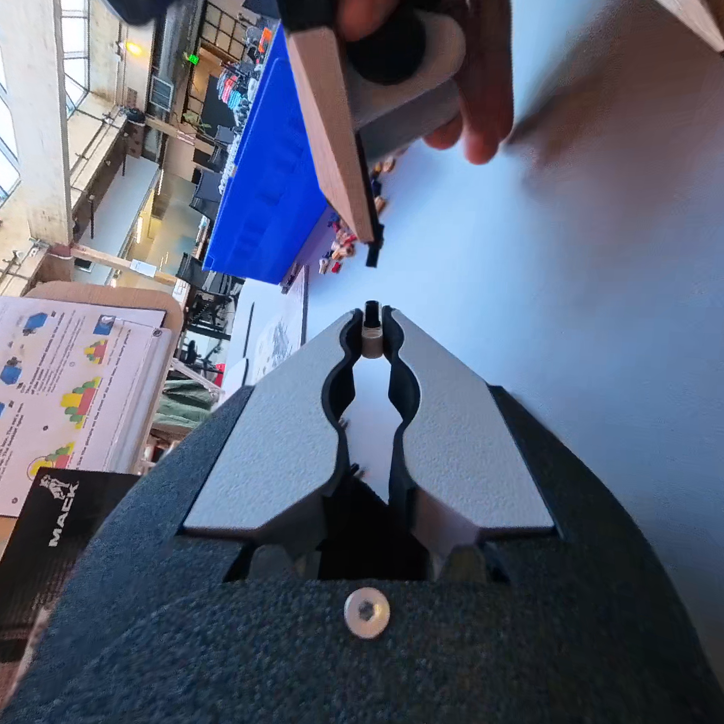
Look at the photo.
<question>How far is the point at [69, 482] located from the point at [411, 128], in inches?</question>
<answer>17.2 in.</answer>
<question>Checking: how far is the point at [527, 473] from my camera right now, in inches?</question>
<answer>2.9 in.</answer>
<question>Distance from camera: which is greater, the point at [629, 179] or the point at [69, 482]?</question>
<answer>The point at [69, 482].</answer>
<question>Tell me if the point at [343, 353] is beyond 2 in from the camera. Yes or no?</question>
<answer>Yes.</answer>
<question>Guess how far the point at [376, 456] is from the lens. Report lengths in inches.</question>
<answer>8.4 in.</answer>
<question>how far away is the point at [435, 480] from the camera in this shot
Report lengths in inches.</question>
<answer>2.9 in.</answer>
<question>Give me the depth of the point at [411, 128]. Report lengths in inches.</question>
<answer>5.9 in.</answer>
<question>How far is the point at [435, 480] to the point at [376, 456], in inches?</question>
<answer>5.7 in.</answer>
